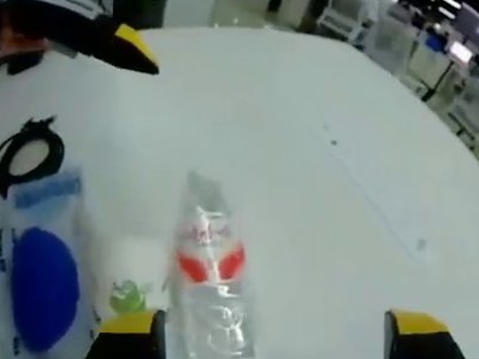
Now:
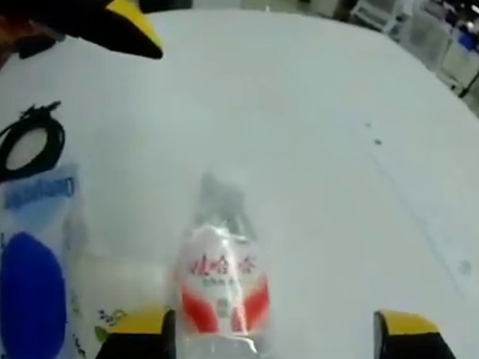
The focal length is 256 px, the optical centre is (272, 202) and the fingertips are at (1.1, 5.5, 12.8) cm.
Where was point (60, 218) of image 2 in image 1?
[69, 213]
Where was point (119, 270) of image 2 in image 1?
[127, 246]
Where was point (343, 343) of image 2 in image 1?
[316, 306]
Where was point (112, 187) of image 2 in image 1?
[112, 185]
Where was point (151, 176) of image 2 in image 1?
[145, 175]
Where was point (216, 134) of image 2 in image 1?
[197, 139]
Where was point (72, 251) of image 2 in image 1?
[82, 238]
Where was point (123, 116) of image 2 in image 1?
[116, 126]
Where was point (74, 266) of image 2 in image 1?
[85, 250]
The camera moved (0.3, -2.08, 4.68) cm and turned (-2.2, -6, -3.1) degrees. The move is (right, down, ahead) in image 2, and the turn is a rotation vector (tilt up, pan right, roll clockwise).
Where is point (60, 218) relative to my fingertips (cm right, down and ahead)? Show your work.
Same point in image 1: (69, 213)
Lens distortion: too large to triangulate
Estimated depth ~ 15.1 cm
Right of the camera ~ -16.8 cm
Down from the camera ~ 1.3 cm
Offset = (right, down, depth) - fingertips = (-16.8, 1.3, 15.1) - (1.1, 5.5, 12.8) = (-17.9, -4.2, 2.3) cm
Between the fingers? no
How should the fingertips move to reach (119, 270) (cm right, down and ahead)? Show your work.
Same point in image 1: (127, 246)
Lens distortion: significant, but it mostly cancels in the depth
With the camera's turn undone = (127, 246) rotated by (2.2, 6, 3.1) degrees = (159, 227)
Parallax in y = 227 - 270 = -43 px
Pixels from centre = 227 - 202 = 25 px
Depth = (focal length * move down - pixels from centre * move ahead) / parallax = (256 * (-2.08) - 25 * 4.68) / (-43) = (-532.48 - 117) / (-43) = -649.48 / (-43) = 15.1 cm
Right of the camera ~ -10.6 cm
Down from the camera ~ 4.7 cm
Offset = (right, down, depth) - fingertips = (-10.6, 4.7, 15.1) - (1.1, 5.5, 12.8) = (-11.7, -0.8, 2.3) cm
Between the fingers? no
